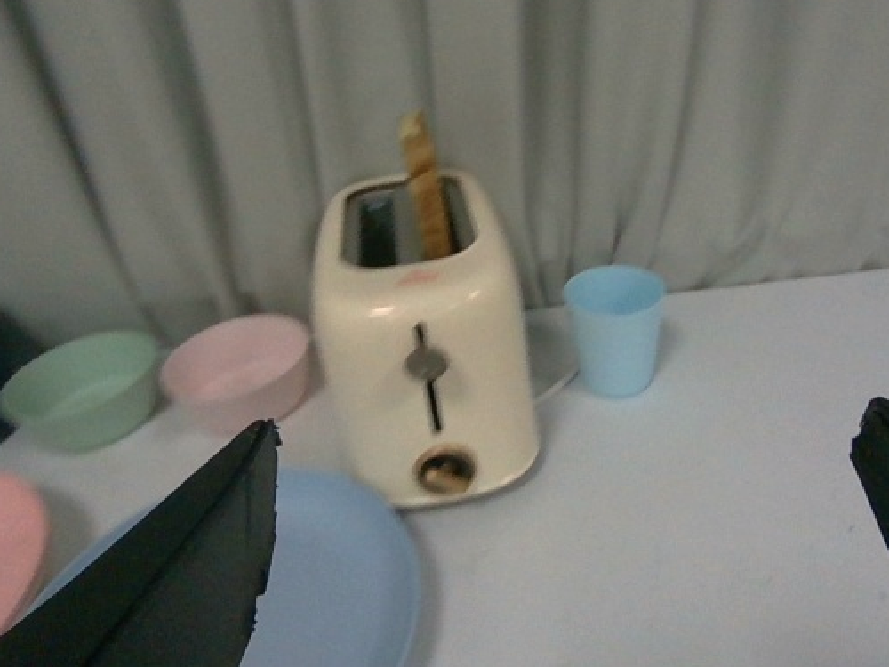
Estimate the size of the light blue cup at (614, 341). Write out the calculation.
Physical size ≈ 10.3 cm
Opposite edges: (614, 265), (614, 395)
Apparent size = 395 - 265 = 130 px
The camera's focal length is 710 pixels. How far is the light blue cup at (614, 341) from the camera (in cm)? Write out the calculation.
Distance = focal length × physical size / apparent size = 710 × 10.3 / 130 = 56.3 cm
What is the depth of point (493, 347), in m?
0.420
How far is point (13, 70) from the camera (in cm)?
51.1
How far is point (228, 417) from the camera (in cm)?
54.7
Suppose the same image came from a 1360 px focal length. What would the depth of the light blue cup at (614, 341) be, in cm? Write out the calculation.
Distance = focal length × physical size / apparent size = 1360 × 10.3 / 130 = 107.8 cm
